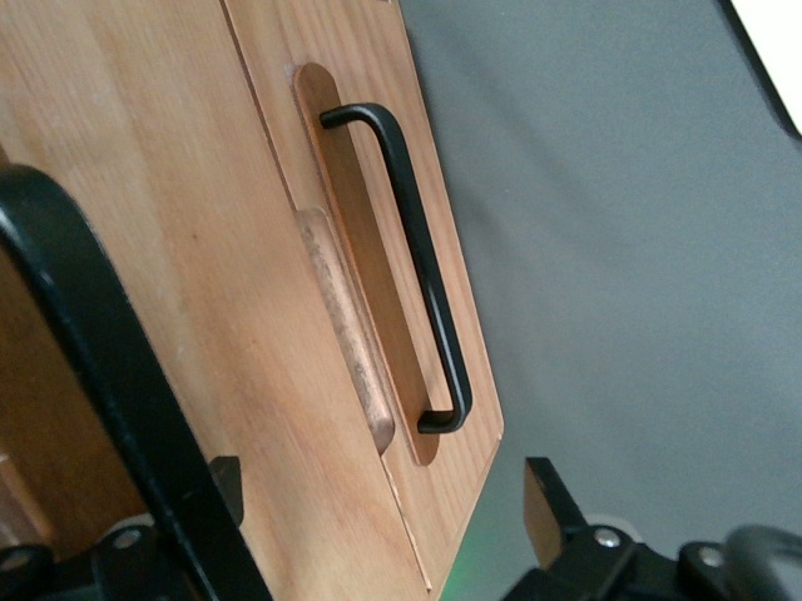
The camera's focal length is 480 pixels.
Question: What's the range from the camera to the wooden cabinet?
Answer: 140 millimeters

